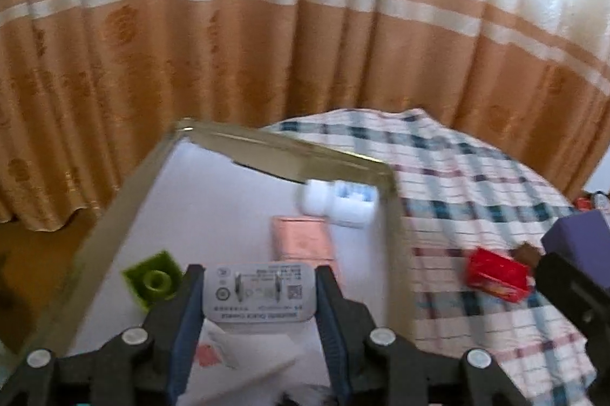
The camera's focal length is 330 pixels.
Give the depth of the white charger relative to the camera. I need it in cm.
Answer: It's roughly 10.4 cm from the lens.
What is the true length of the white charger, not its size in pixels (cm)?
Answer: I make the white charger about 3.7 cm.
